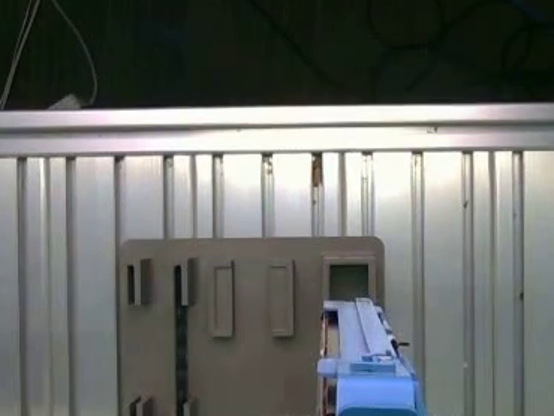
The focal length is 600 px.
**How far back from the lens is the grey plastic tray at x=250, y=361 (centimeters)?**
46.9 cm.

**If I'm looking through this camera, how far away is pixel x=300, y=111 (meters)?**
0.477 m.

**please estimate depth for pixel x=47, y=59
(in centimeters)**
138.6 cm.

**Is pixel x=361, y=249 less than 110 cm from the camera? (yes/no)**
Yes.

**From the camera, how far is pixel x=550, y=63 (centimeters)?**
126.4 cm.

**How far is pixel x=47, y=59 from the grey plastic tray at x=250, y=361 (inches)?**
44.8 in.

